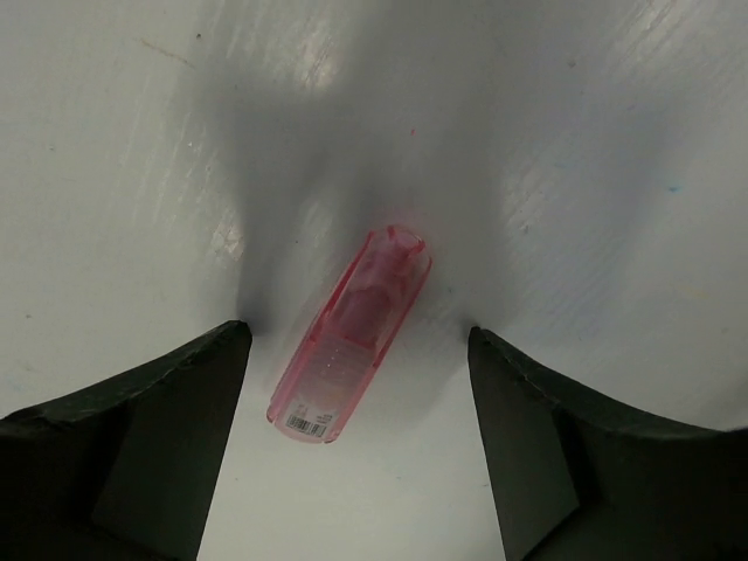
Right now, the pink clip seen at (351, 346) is 0.3 in from the gripper tips.
